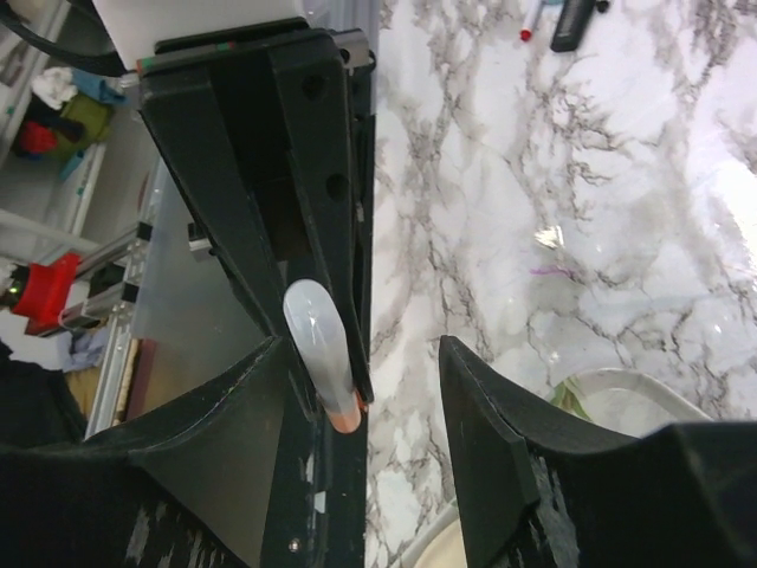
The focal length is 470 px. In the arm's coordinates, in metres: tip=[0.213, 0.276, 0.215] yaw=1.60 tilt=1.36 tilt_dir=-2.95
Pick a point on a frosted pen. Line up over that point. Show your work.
Frosted pen: pixel (311, 314)
Where the gripper would land: (362, 347)
Error right in the image ≈ 0.005 m (measured parallel to the ground, though from here the point appears left of the landing spot)
Error up in the image ≈ 0.002 m
Image right, in the arm's axes = (cos(yaw), sin(yaw)) = (cos(1.60), sin(1.60)) = (-0.029, 1.000)
Image up, in the arm's axes = (-sin(yaw), cos(yaw)) = (-1.000, -0.029)
Move = error right * image right + error up * image up = 0.005 * (-0.029, 1.000) + 0.002 * (-1.000, -0.029) = (-0.002, 0.005) m
New position = tip + move = (0.213, 0.276) + (-0.002, 0.005) = (0.211, 0.281) m
Length of the move = sqrt((-0.002)^2 + 0.005^2) = 0.005 m
Lined up already (within 0.02 m)? 0.005 < 0.02, so yes
